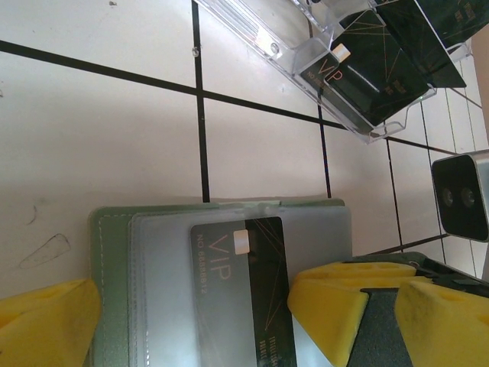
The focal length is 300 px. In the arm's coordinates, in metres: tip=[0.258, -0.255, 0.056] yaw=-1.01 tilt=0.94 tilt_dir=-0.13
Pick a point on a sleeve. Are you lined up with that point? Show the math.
Sleeve: pixel (237, 290)
Where the gripper would land if lowered vertically: (185, 284)
Gap right in the picture ~ 0.026 m
Gap up in the picture ~ -0.004 m
Picture right, in the arm's axes = (cos(yaw), sin(yaw)) = (cos(-1.01), sin(-1.01)) = (0.532, -0.847)
Picture up, in the arm's axes = (-sin(yaw), cos(yaw)) = (0.847, 0.532)
Move = gap right * picture right + gap up * picture up = 0.026 * (0.532, -0.847) + (-0.004) * (0.847, 0.532) = (0.010, -0.024) m
Target = tip + move = (0.258, -0.255) + (0.010, -0.024) = (0.268, -0.279) m
Distance to move = sqrt(0.010**2 + (-0.024)**2) = 0.026 m
Lined up (within 0.02 m)? 0.026 >= 0.02, so no
